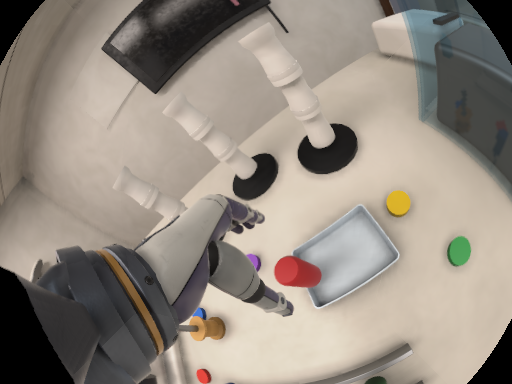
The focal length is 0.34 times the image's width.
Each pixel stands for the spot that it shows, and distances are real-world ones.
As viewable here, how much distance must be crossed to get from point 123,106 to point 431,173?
74.08 inches

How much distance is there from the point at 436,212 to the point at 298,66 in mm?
387

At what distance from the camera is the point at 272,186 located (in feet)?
1.644

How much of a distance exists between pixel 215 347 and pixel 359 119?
0.763 m

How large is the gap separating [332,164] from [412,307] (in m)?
0.358

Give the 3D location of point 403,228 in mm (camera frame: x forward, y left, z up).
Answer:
(232, -275, -68)

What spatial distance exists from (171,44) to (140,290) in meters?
1.480

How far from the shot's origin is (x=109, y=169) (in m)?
1.363

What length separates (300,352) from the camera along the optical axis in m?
0.221

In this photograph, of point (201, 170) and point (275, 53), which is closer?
point (275, 53)

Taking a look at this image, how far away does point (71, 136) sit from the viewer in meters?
0.955

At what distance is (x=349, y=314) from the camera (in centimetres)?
21.9

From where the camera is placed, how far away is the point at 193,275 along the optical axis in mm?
70

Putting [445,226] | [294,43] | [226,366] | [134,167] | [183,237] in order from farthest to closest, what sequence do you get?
[134,167]
[294,43]
[226,366]
[445,226]
[183,237]

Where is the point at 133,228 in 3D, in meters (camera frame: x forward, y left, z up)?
(1.979, 1.743, -0.519)

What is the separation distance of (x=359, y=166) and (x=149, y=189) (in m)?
0.535

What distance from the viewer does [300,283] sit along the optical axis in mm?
208

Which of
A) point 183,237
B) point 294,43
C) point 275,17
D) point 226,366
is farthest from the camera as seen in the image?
point 294,43

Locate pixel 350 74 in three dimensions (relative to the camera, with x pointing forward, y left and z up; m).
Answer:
(0.545, -0.411, 0.511)

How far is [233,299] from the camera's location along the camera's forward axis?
0.378 m

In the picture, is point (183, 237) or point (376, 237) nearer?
point (183, 237)

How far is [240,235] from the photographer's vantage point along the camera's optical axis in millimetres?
479
